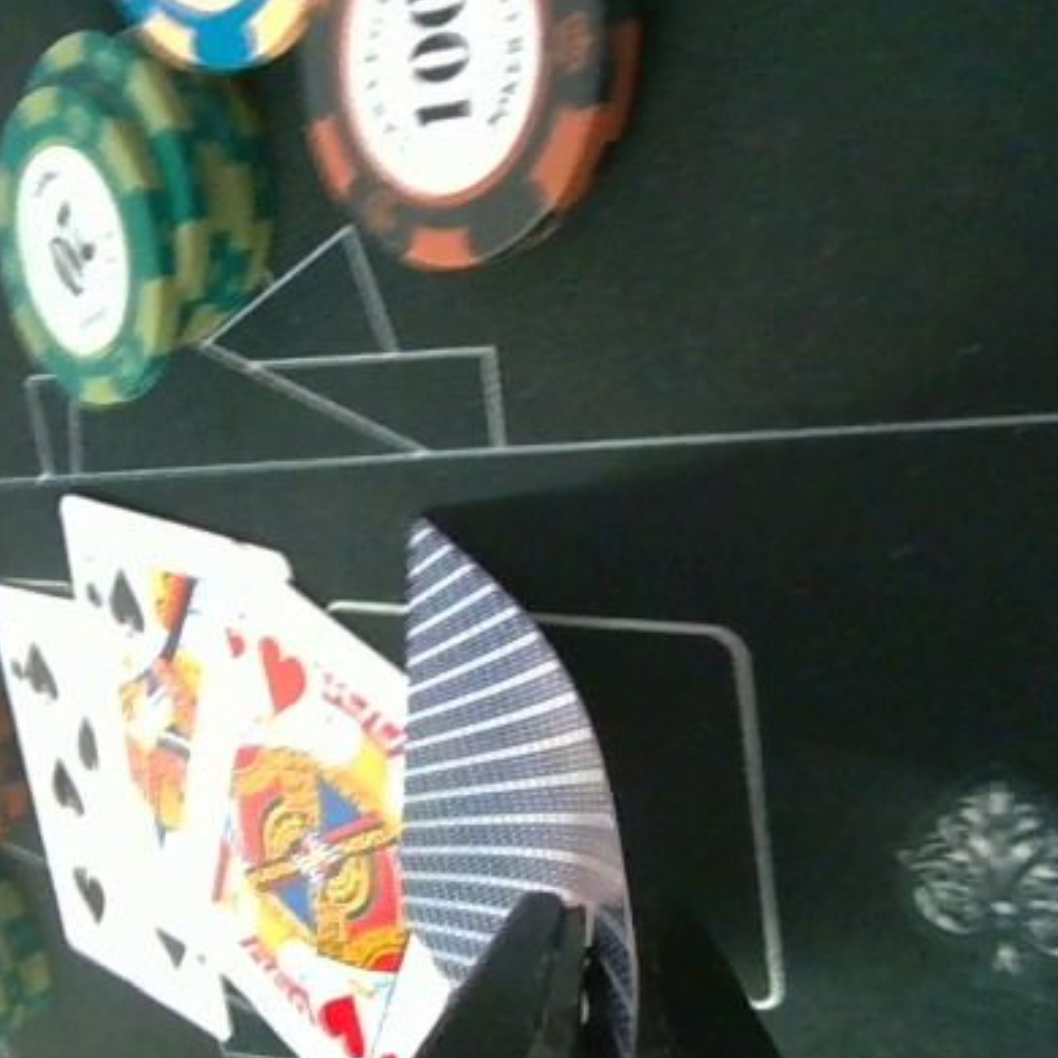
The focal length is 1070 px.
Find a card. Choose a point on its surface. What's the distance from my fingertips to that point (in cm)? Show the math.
Where the fingertips would meet: at (612, 950), depth ≈ 9.5 cm
Card: at (47, 641), depth ≈ 20.6 cm
Forward = object depth - fingertip depth = 20.6 - 9.5 = 11.1 cm
Right of the fingertips ≈ -10.9 cm
Down from the fingertips ≈ -2.1 cm
Total distance = √(forward² + right² + down²) = √(11.1² + (-10.9)² + (-2.1)²) = 15.7 cm
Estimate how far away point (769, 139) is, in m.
0.095
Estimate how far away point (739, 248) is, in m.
0.099
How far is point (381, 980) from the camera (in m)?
0.164
